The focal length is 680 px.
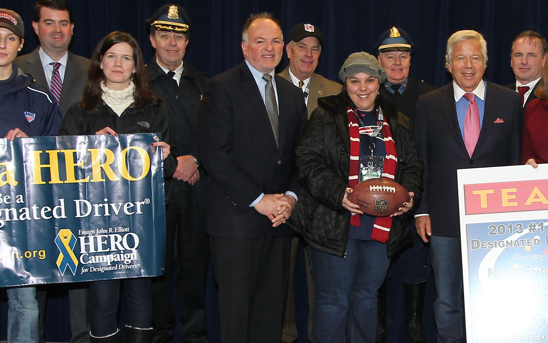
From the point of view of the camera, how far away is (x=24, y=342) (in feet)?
11.2

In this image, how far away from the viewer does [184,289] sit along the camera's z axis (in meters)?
4.09

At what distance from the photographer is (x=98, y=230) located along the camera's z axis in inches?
125

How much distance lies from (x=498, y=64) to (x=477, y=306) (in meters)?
1.91

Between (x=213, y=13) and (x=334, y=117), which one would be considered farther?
(x=213, y=13)

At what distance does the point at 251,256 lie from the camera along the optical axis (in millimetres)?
3341

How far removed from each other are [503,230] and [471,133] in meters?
0.51

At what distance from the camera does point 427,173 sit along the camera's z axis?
3330 mm

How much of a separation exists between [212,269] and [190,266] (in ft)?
1.46

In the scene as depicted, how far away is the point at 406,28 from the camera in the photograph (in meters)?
4.37

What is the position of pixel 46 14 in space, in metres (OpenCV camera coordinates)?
(-1.23, -0.86, 3.98)

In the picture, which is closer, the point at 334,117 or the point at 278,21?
the point at 334,117

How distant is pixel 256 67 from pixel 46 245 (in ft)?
4.09

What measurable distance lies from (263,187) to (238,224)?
0.22m

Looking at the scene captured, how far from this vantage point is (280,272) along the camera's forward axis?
11.5 ft

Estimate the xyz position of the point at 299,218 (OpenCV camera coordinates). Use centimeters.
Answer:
(13, 23, 332)

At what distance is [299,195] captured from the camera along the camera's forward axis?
340 centimetres

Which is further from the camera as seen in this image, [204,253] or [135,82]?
[204,253]

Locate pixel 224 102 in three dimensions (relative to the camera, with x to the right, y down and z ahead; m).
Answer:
(-0.23, -0.33, 3.29)

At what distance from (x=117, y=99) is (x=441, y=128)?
1.54 m

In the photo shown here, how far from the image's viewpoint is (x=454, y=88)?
3.26 meters
